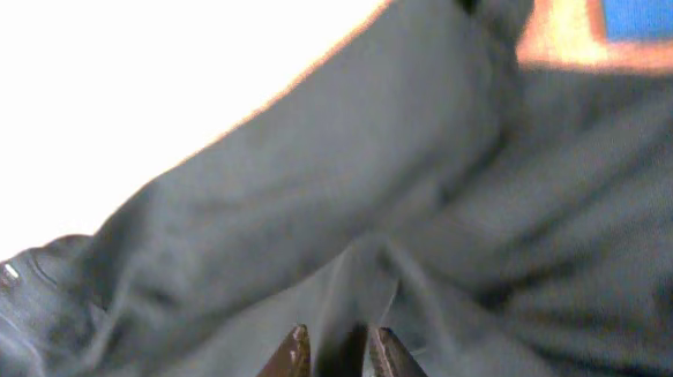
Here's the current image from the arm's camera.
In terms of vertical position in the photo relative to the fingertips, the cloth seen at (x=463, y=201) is further up.
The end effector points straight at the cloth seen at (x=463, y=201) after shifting 0.051 meters right and 0.003 meters up.
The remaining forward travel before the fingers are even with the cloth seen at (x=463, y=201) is 0.083 meters.
